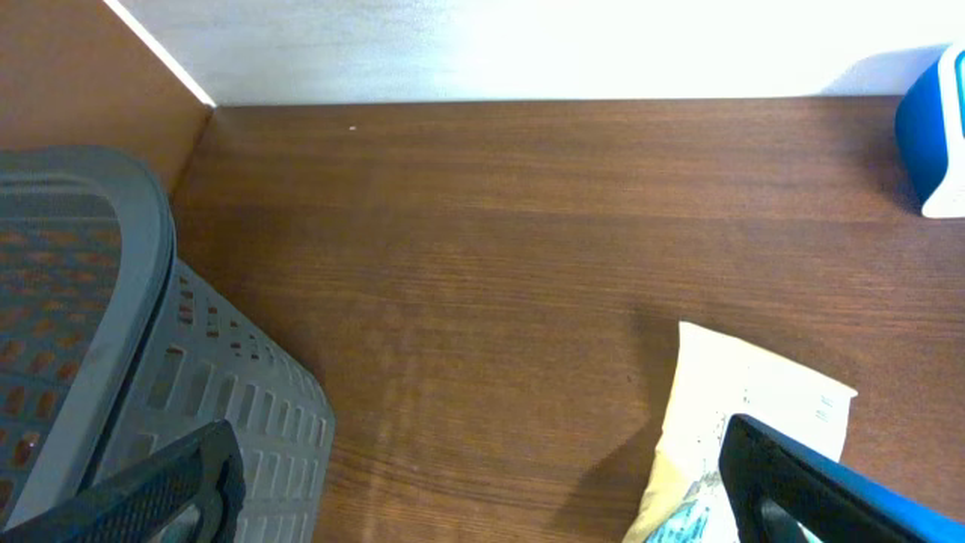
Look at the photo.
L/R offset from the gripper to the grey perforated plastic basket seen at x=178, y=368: Left: 13.9 cm
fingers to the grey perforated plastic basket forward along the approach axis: 10.8 cm
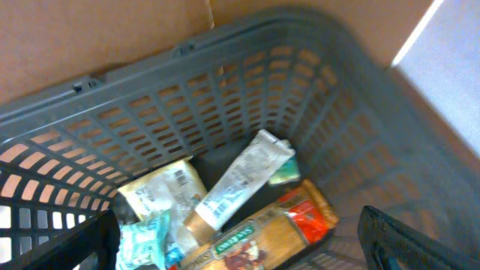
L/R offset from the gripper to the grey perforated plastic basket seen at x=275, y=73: Right: 4.6 cm
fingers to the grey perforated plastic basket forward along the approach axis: 25.6 cm
